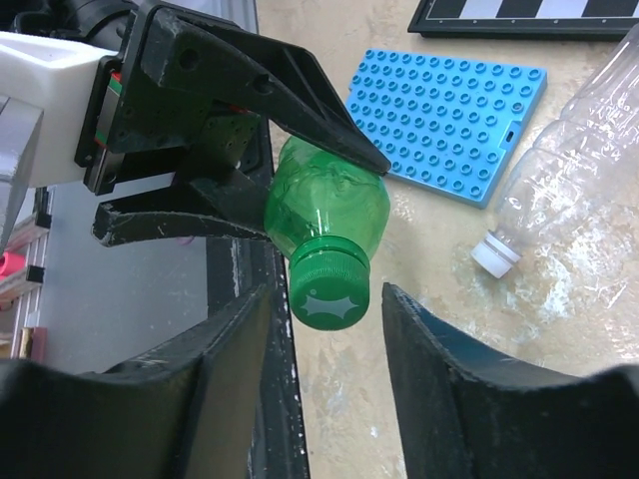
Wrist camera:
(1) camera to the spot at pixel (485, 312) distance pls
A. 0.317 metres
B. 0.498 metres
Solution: A
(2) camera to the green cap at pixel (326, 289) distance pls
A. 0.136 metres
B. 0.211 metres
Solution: A
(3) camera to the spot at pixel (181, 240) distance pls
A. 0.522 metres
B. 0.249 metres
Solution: A
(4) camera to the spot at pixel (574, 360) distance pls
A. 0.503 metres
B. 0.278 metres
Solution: B
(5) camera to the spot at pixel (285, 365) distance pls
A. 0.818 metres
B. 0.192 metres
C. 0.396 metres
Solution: C
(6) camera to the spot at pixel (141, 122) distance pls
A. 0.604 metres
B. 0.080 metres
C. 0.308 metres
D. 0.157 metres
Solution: D
